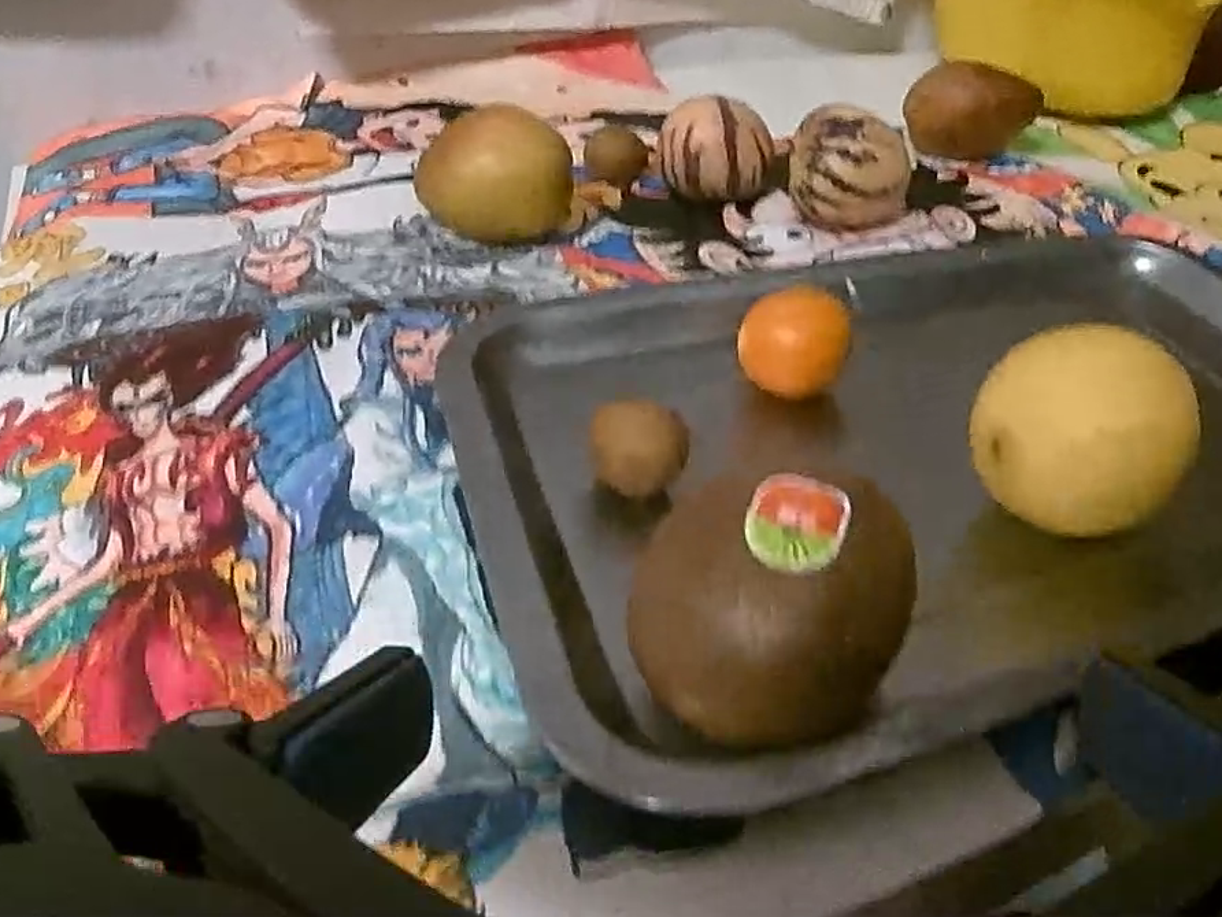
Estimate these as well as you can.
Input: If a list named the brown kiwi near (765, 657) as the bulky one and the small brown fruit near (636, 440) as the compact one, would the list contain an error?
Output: no
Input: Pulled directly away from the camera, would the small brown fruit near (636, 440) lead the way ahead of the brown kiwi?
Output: yes
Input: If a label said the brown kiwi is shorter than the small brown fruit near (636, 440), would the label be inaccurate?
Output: yes
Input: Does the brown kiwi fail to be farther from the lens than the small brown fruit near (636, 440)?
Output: yes
